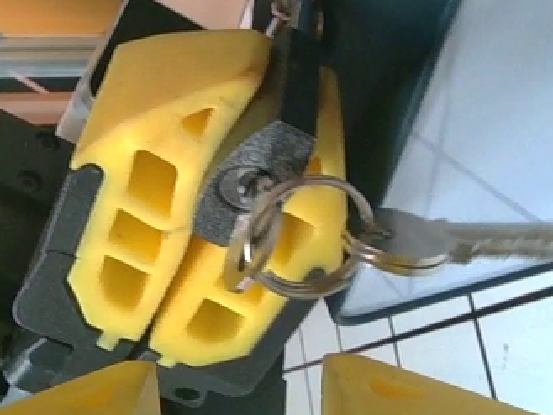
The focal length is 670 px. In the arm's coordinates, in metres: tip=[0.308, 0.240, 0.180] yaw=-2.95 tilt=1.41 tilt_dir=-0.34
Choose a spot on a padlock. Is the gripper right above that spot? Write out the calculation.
Padlock: at (269, 178)
Going straight down, the gripper lands: right of the image
Error right in the image: about -0.014 m
Error up in the image: about 0.030 m
Image right, in the arm's axes = (cos(yaw), sin(yaw)) = (cos(-2.95), sin(-2.95)) = (-0.982, -0.190)
Image up, in the arm's axes = (-sin(yaw), cos(yaw)) = (0.190, -0.982)
Move = error right * image right + error up * image up = -0.014 * (-0.982, -0.190) + 0.030 * (0.190, -0.982) = (0.019, -0.027) m
Target = tip + move = (0.308, 0.240) + (0.019, -0.027) = (0.327, 0.213) m
Distance to move = sqrt(0.019^2 + (-0.027)^2) = 0.033 m
Lined up (within 0.02 m)? 0.033 >= 0.02, so no
